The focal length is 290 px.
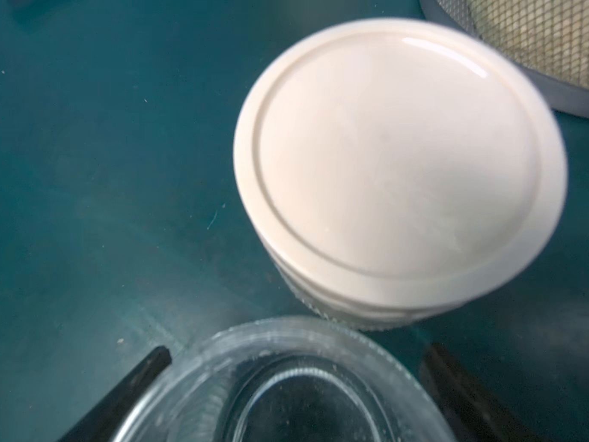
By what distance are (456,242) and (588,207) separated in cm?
12.6

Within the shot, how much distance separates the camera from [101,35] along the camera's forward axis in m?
0.221

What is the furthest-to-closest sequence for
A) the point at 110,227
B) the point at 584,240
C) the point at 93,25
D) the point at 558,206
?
the point at 93,25 → the point at 110,227 → the point at 584,240 → the point at 558,206

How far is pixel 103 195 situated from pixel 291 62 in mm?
141

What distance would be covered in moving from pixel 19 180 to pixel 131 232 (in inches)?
3.57

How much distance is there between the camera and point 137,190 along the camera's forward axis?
166 mm

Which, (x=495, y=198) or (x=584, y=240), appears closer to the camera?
(x=495, y=198)

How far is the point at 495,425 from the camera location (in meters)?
0.067

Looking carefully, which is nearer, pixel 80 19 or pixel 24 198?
pixel 24 198

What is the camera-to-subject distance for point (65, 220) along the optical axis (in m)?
0.163

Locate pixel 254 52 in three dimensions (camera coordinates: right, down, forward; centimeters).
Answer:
(-2.9, -11.2, 19.8)

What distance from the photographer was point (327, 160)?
0.075 metres

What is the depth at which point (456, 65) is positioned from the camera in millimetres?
83

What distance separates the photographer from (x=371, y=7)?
20.3 cm

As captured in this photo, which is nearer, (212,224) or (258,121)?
(258,121)

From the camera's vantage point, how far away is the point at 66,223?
16.2 cm

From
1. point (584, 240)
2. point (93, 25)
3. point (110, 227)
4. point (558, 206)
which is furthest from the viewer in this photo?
point (93, 25)

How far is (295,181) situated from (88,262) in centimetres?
13.8

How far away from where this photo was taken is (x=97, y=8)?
0.775 ft

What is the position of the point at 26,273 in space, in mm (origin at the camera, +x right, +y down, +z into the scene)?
(-143, 26, 153)

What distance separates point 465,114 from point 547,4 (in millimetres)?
114

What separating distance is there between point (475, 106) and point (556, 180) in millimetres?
26

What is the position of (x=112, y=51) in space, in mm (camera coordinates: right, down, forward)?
(-142, -124, 214)
